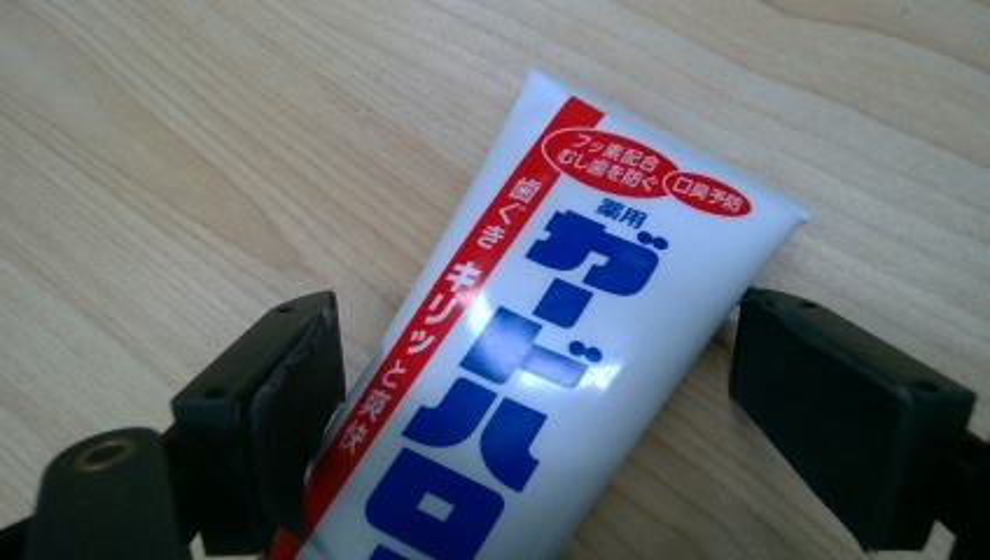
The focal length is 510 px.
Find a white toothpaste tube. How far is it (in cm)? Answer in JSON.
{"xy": [610, 241], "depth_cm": 8.9}
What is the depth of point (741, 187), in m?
0.09
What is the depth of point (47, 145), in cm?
12.7
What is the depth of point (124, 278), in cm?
11.9
